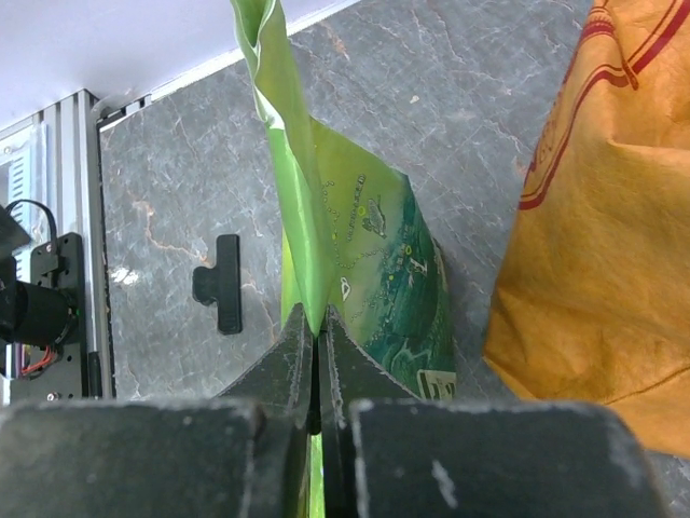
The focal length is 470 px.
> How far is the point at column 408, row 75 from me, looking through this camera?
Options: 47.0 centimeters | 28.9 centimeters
47.0 centimeters
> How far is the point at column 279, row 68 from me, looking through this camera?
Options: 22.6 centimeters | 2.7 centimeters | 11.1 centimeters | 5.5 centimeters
11.1 centimeters
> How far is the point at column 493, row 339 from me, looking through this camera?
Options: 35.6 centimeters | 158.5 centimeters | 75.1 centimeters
35.6 centimeters
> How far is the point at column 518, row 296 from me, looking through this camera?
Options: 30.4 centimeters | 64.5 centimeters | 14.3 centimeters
30.4 centimeters
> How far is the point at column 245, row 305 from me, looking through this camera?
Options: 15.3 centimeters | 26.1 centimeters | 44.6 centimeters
44.6 centimeters
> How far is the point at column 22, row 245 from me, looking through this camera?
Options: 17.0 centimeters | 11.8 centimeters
11.8 centimeters
